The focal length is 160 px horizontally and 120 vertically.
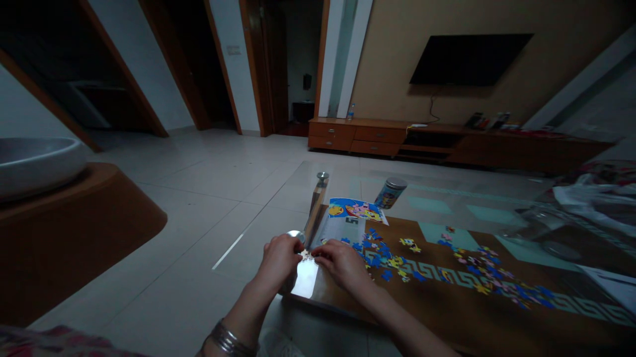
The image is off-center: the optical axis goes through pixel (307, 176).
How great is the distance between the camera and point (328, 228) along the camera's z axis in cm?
74.4

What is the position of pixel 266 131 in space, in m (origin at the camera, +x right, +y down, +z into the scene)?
(-0.617, -0.898, 2.353)

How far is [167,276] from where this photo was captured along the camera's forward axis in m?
0.62

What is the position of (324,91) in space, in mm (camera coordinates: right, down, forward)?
(179, -1208, 1661)

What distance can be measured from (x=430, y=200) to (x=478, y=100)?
6.016 feet

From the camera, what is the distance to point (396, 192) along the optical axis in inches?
16.76

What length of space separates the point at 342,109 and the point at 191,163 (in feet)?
5.56

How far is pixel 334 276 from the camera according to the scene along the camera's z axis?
0.26 m

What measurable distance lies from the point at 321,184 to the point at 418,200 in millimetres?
356

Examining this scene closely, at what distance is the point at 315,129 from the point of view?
1.62 meters

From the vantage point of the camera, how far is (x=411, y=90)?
1.49 meters

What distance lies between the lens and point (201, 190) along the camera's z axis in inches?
42.46

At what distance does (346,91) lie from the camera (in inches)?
64.04

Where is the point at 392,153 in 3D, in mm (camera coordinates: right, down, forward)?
(946, -335, 1731)

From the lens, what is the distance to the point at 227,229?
0.84m

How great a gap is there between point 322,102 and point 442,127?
1268mm

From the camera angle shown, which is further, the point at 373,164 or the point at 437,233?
the point at 373,164

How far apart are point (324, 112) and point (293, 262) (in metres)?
1.95

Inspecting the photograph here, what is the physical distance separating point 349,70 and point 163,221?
84.91 inches
